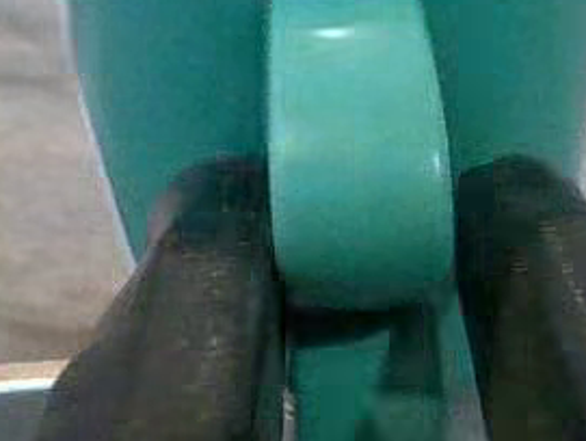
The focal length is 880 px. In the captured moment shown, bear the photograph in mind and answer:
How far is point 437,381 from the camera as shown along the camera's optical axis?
8.7cm

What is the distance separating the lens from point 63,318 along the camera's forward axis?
178mm

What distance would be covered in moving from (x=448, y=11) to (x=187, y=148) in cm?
3.7

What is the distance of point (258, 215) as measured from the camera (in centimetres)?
8.5

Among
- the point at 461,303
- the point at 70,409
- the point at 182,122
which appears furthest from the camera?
the point at 182,122

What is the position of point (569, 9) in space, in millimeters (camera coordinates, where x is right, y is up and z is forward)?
(33, 25, 103)

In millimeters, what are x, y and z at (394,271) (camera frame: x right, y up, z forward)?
(9, -4, 75)

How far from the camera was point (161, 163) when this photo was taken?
0.112m

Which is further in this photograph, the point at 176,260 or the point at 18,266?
the point at 18,266

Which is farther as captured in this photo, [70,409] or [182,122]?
[182,122]

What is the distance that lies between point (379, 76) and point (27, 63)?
212mm

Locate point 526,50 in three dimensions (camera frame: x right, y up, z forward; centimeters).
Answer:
(2.7, 1.9, 9.8)

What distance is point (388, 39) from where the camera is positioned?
0.267ft

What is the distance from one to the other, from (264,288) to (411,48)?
0.026 m

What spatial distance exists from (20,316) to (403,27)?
0.121m

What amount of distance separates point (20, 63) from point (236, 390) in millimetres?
227

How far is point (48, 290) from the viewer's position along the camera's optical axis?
0.604 ft

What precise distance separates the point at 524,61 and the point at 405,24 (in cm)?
2.2

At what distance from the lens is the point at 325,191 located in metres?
0.073

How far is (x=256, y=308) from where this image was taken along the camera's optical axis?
0.237 feet

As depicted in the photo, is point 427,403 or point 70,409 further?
point 427,403

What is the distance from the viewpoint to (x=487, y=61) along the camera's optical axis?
3.75 inches

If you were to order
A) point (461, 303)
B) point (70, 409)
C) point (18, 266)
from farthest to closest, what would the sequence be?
point (18, 266), point (461, 303), point (70, 409)
